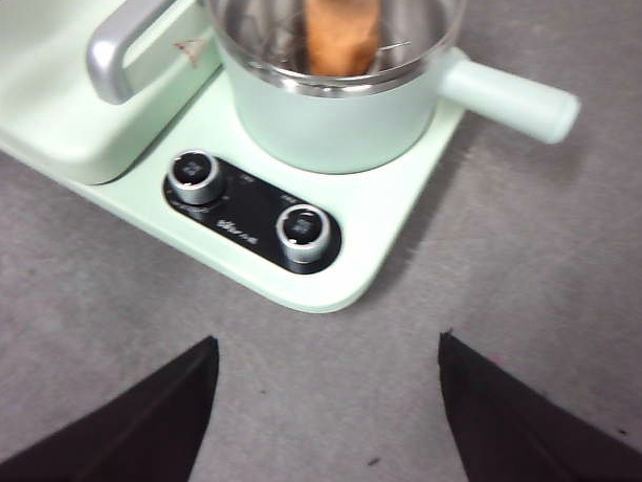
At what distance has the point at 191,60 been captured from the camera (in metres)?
0.346

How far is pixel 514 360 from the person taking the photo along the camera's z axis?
0.332m

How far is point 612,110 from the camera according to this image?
16.75 inches

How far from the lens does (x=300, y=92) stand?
0.266m

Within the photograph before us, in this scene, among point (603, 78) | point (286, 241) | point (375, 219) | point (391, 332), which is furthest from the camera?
point (603, 78)

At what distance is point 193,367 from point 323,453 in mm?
235

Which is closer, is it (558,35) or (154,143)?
(154,143)

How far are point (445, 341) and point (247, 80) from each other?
21.9 centimetres

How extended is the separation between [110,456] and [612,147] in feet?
1.491

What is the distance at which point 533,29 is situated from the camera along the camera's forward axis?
0.471 m

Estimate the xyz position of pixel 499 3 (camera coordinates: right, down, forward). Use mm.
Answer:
(185, -247, 489)

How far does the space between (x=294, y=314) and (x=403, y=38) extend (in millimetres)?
215

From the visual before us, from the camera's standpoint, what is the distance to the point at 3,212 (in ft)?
1.281

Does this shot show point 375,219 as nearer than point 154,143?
Yes

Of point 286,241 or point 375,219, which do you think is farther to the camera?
point 375,219

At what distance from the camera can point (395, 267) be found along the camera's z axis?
14.35 inches

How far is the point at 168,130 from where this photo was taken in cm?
35.2

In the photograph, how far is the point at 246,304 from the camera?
353 mm

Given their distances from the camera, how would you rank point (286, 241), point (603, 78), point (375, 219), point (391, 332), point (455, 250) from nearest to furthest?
point (286, 241)
point (375, 219)
point (391, 332)
point (455, 250)
point (603, 78)

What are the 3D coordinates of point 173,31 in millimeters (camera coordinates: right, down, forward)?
(-106, -150, 342)

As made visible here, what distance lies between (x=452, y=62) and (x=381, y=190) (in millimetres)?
93

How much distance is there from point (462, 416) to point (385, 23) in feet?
0.999

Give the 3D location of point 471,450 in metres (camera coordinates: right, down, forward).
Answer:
(0.032, 0.044, 0.100)
